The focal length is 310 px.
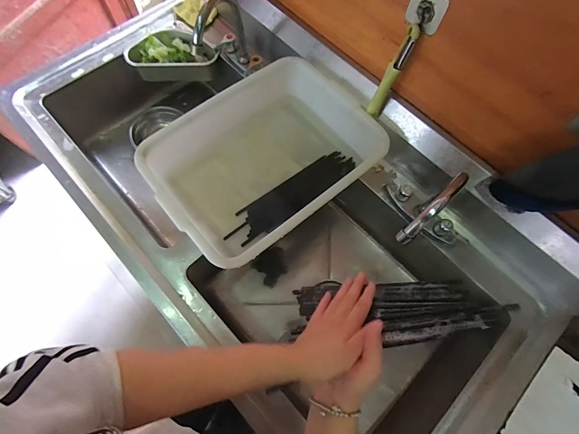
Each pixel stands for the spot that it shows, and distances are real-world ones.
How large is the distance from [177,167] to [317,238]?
390mm

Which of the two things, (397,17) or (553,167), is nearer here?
(553,167)

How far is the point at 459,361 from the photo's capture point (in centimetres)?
59.9

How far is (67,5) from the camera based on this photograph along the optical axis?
118.6 centimetres

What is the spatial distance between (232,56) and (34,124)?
0.462 meters

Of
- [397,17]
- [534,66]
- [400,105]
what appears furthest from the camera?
[400,105]

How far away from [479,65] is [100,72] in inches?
31.91

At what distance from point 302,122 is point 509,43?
37.9 cm

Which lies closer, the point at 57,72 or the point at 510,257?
the point at 510,257

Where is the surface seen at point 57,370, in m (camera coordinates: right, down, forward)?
(-0.196, 0.130, 0.265)

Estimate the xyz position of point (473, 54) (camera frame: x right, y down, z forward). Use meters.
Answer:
(0.273, -0.240, 0.465)

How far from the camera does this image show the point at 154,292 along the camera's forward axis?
0.583 meters

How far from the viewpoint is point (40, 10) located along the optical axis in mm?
1104

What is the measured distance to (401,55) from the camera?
0.514 meters

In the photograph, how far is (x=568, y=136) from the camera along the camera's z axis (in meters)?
0.440

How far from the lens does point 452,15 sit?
0.449m

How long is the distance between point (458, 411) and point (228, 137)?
0.655m

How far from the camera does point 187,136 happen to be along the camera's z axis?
59.9cm

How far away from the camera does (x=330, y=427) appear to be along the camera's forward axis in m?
0.346

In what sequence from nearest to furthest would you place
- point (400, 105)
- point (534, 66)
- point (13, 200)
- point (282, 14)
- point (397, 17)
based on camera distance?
1. point (534, 66)
2. point (397, 17)
3. point (400, 105)
4. point (282, 14)
5. point (13, 200)

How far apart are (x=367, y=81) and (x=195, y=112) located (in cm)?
34.3

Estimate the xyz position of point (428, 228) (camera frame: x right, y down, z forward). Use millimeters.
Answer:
(280, 24, 633)

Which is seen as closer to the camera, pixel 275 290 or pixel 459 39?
pixel 459 39
